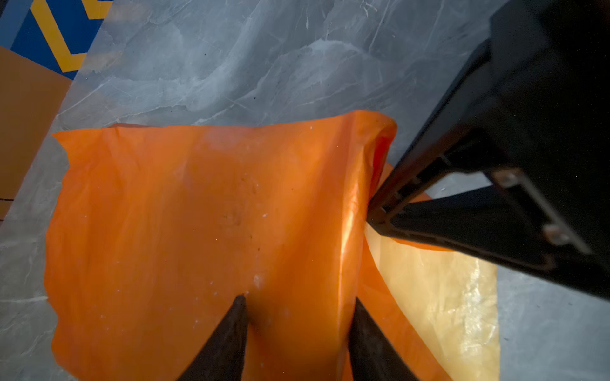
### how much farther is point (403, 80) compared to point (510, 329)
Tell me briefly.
Measured from the camera, point (403, 80) sits behind point (510, 329) by 3.7 cm.

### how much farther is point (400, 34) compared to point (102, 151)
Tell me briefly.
Measured from the camera, point (400, 34) sits behind point (102, 151) by 3.2 cm.

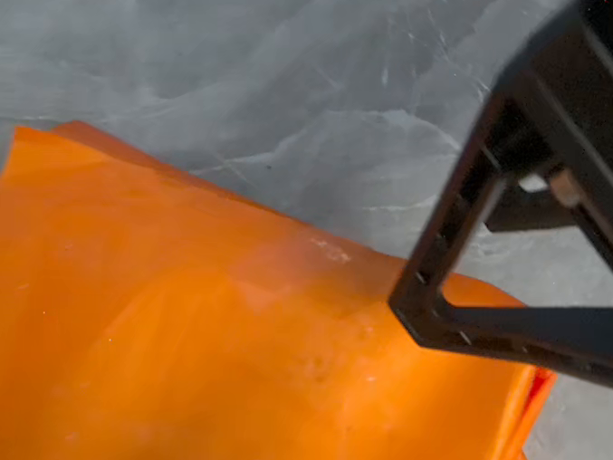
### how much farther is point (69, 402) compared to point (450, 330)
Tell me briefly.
Measured from the camera, point (69, 402) sits behind point (450, 330) by 4.9 cm.

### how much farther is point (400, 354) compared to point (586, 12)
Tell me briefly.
Measured from the camera, point (400, 354) sits behind point (586, 12) by 10.4 cm.

